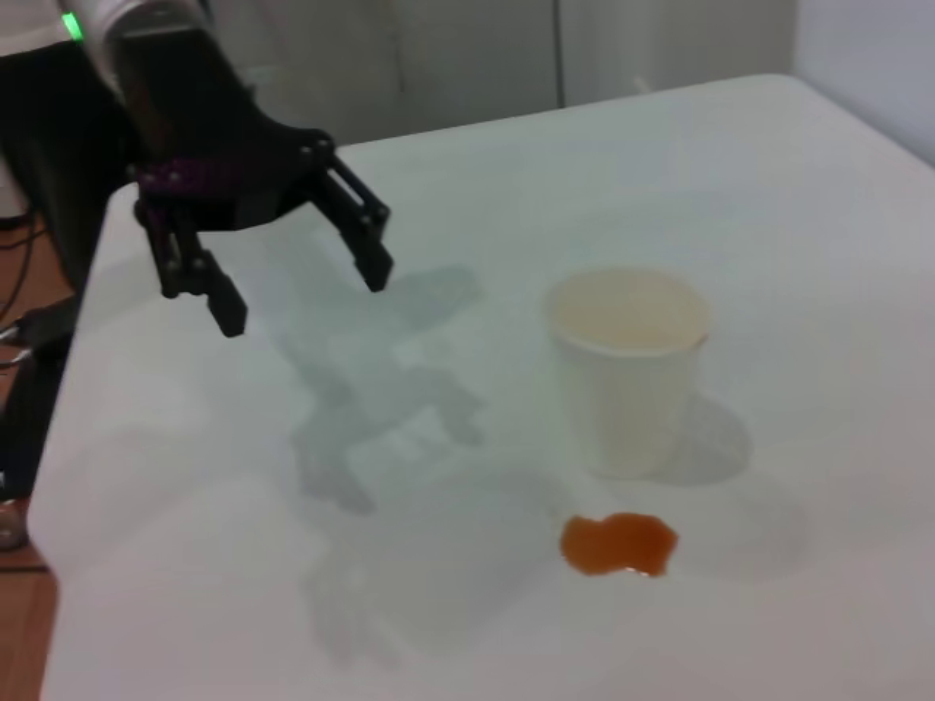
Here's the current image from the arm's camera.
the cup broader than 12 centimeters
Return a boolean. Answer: false
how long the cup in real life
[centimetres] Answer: around 9.9 centimeters
